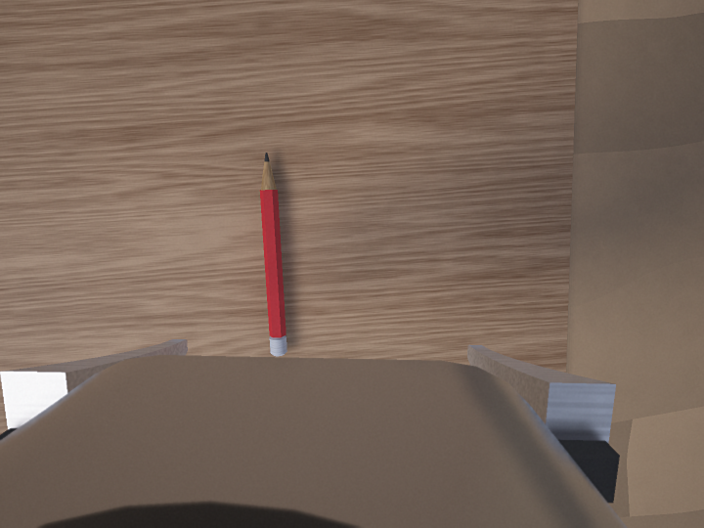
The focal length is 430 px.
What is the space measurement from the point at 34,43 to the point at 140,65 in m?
0.042

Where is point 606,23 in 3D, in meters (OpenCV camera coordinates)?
(0.108, -0.102, 0.183)

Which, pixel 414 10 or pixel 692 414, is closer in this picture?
pixel 414 10

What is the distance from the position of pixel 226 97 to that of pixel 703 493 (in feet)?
1.014

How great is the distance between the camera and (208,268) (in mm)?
194

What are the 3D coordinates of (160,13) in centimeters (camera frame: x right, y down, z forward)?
(-7.7, -10.1, 17.4)

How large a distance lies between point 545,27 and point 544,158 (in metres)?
0.054

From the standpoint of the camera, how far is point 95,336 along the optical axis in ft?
0.649

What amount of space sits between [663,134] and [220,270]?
0.207 metres

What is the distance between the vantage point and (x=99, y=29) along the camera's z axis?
17.4 cm

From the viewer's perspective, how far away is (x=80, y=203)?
18.6cm

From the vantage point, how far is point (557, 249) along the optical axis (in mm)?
199

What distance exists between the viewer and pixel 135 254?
0.628 ft

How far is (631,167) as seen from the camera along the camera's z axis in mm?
194

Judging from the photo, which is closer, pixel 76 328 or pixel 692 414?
pixel 76 328

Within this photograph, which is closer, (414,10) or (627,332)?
(414,10)

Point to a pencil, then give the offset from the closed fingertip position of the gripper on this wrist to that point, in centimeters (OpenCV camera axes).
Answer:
(273, 261), offset (-2.5, -3.1, 3.3)

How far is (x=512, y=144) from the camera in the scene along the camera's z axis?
189 millimetres
